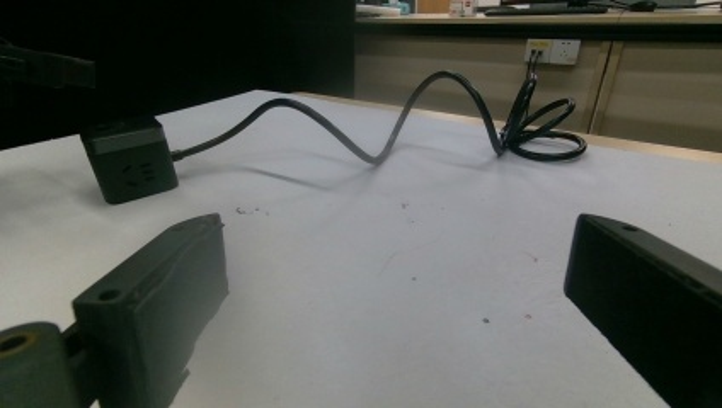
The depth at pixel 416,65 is 64.3 inches.
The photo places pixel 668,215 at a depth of 10.4 inches.
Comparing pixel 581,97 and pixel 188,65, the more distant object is pixel 581,97.
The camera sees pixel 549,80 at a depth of 53.4 inches.
